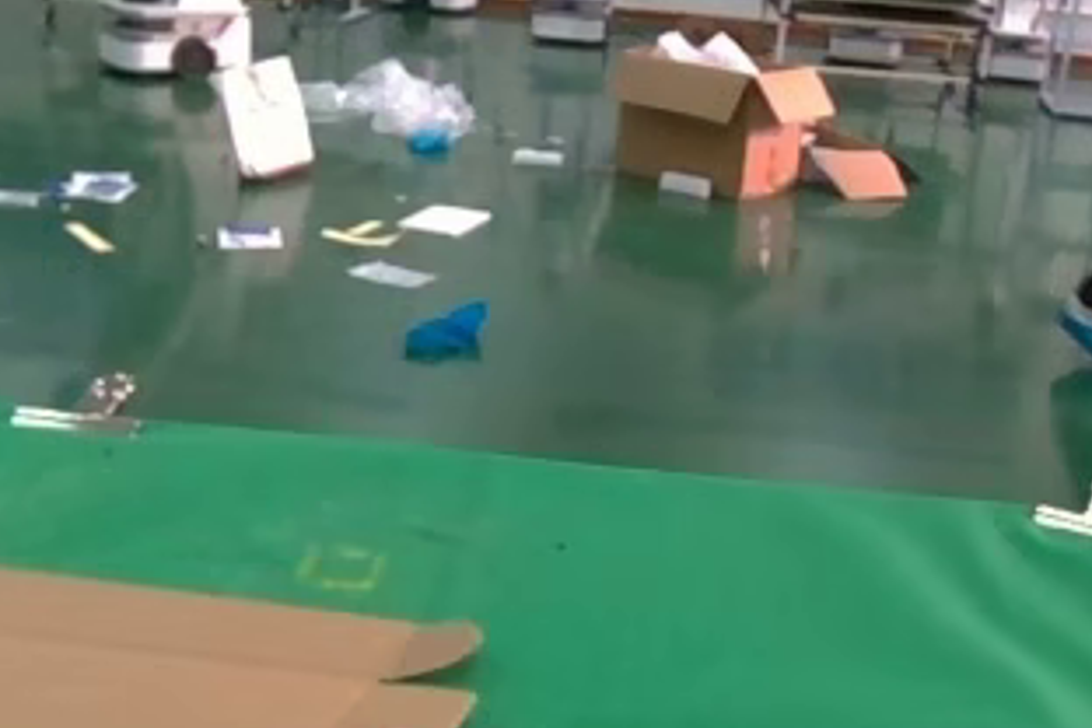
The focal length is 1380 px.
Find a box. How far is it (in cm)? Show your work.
Pixel: (694, 120)
Endpoints: (622, 116), (803, 137)
Apparent size = √((803 - 622)² + (137 - 116)²) = 182 px
Actual size ≈ 59.4 cm
Distance from the camera = focal length × actual size / apparent size = 1380 × 59.4 / 182 = 450.4 cm
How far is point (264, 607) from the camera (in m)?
0.629
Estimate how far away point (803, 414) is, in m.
2.913
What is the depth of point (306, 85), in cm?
524.0
